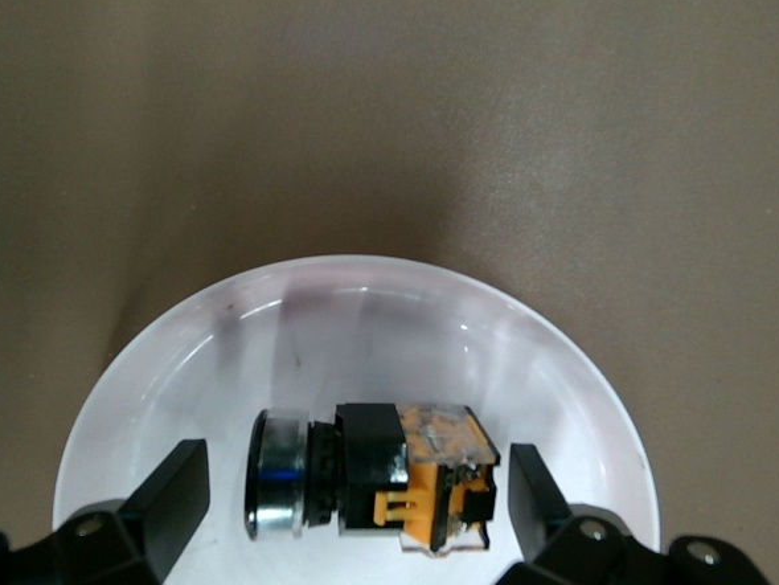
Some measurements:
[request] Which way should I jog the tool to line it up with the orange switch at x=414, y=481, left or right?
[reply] Right.
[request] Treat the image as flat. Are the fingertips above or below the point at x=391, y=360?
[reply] Below.
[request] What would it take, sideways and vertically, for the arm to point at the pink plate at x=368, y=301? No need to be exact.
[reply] 0 centimeters right, 5 centimeters up.
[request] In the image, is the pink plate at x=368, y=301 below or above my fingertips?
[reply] Above.
